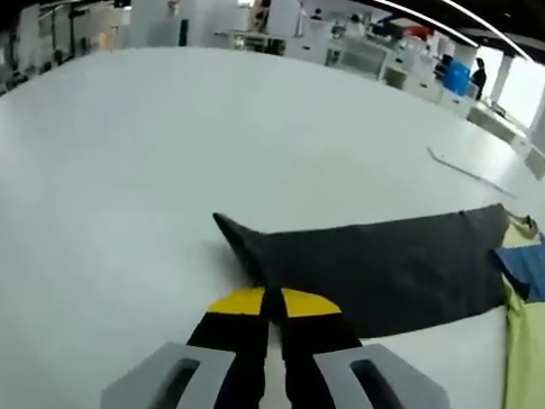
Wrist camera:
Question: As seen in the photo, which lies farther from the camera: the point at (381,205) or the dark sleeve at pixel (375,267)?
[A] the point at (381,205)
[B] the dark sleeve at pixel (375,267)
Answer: A

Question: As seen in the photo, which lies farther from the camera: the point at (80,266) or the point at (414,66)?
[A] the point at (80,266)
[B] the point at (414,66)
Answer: B

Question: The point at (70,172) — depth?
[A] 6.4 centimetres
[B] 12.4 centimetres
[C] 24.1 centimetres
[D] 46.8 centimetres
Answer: C

